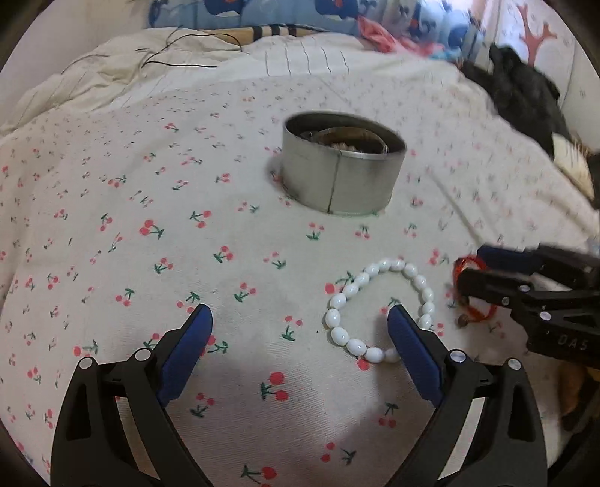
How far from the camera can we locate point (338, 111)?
28.1cm

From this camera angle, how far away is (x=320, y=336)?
0.109 metres

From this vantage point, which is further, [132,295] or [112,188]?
[112,188]

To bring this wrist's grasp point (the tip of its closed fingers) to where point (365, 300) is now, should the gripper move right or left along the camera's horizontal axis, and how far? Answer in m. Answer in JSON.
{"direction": "right", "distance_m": 0.038}

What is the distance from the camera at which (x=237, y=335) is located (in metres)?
0.106

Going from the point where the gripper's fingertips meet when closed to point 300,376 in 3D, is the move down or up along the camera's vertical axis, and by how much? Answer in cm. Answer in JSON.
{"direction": "down", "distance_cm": 2.6}

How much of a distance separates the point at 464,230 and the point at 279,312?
16.5cm

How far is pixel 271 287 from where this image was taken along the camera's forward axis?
123 millimetres

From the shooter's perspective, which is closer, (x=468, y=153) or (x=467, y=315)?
(x=467, y=315)

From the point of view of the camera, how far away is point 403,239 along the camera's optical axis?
151mm

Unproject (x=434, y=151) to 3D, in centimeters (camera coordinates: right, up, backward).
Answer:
(16.2, 11.1, -22.5)

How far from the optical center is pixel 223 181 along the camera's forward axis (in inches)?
6.62

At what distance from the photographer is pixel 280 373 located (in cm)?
9.4

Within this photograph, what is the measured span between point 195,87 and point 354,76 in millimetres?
329

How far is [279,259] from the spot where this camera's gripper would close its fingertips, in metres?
0.029

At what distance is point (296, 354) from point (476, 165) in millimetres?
298

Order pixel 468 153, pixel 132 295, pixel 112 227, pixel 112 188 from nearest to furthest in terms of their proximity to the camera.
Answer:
pixel 132 295 < pixel 112 227 < pixel 112 188 < pixel 468 153

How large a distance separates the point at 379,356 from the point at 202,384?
3.36 inches

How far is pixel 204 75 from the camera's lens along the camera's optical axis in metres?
0.391

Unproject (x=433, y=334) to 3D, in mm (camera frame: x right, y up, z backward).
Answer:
(56, -37, -79)

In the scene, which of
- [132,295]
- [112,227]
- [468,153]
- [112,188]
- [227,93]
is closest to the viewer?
[132,295]

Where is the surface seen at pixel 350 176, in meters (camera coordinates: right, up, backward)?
(0.033, 0.043, -0.140)

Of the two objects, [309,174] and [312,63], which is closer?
[309,174]

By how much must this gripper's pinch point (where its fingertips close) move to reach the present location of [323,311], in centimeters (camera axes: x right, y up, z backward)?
(1.3, -0.1, 1.2)

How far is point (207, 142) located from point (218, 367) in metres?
0.204

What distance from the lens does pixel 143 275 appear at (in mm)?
118

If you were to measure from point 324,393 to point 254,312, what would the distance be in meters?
0.054
